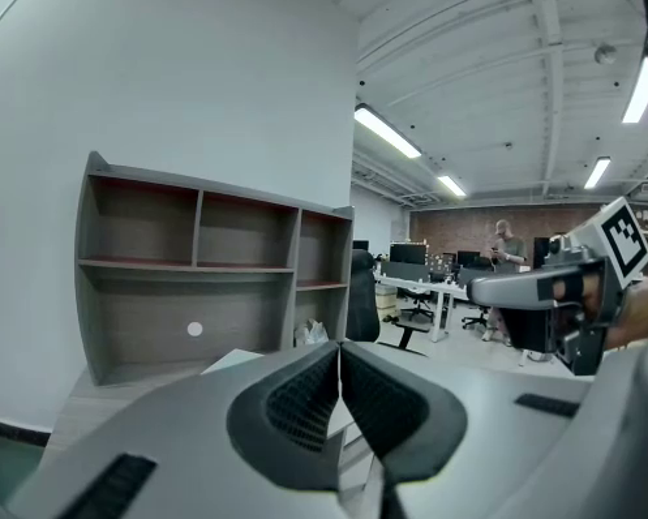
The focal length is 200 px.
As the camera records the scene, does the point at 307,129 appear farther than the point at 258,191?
Yes

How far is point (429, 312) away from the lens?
3305mm

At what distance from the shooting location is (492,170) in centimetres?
297.8

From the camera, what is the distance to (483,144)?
2291mm

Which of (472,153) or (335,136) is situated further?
(472,153)

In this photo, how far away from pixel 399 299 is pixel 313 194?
398.2 centimetres

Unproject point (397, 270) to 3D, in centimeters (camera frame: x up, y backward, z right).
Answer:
(-17.8, -291.6, 112.3)

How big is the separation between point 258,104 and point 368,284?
1314 millimetres

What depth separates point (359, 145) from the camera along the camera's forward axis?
299.0cm

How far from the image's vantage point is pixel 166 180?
1.319ft

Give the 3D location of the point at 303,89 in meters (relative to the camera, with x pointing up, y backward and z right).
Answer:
(0.785, -0.726, -0.103)

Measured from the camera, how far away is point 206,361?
595 mm

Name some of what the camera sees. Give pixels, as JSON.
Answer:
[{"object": "slab", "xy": [235, 361]}]

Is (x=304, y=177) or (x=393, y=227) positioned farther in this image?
(x=393, y=227)

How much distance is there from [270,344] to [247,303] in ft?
0.689

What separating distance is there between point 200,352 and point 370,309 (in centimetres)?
114.7

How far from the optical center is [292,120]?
722mm

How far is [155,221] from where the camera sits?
49.0 cm
